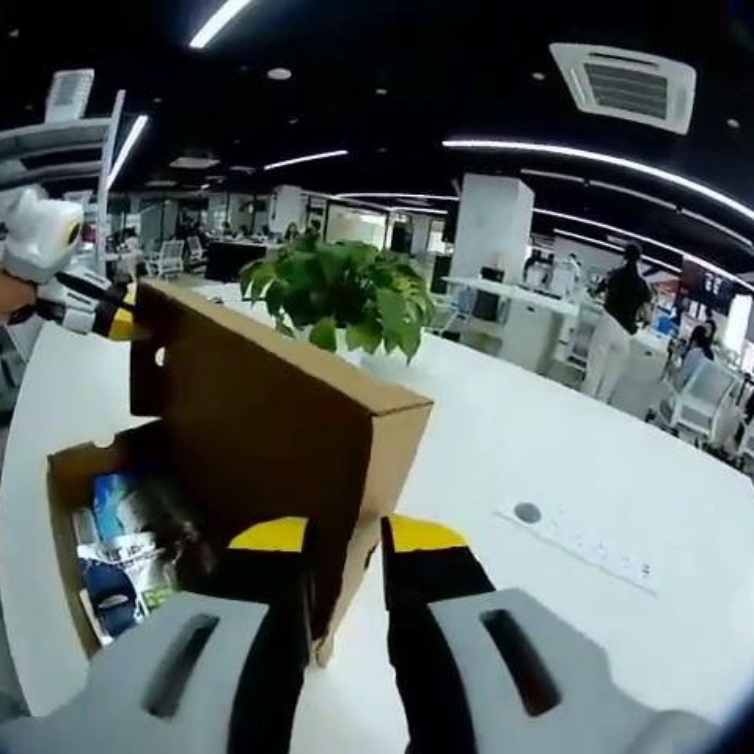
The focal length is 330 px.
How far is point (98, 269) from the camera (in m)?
1.51
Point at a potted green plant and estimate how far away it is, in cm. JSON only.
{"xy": [351, 294], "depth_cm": 55.2}
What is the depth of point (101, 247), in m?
1.48
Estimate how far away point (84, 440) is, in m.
0.39
